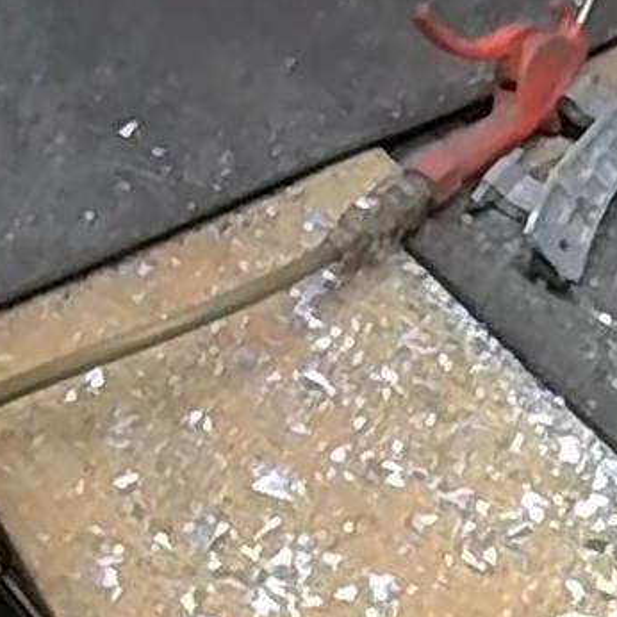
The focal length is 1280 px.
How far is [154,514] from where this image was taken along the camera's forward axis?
47.1 centimetres

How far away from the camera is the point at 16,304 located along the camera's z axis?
21.47 inches

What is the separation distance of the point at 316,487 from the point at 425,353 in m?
0.076

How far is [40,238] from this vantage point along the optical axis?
0.570 meters

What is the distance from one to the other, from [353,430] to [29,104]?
0.260 metres

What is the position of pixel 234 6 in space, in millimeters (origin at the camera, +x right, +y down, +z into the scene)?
(-39, -161, 680)

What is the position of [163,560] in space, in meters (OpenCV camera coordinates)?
(-0.051, 0.090, 0.457)

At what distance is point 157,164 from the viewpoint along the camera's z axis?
596mm

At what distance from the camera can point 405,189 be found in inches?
21.38

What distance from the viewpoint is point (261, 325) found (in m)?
0.532

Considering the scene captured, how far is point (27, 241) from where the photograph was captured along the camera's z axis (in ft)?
1.864

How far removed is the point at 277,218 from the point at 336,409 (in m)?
0.113

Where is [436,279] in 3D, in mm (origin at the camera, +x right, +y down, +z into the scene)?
(54, -12, 538)

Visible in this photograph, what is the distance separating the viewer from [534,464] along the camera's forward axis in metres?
0.472

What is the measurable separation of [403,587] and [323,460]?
0.063m

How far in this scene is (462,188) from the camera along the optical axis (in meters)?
0.561

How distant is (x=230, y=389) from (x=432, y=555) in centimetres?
11.0
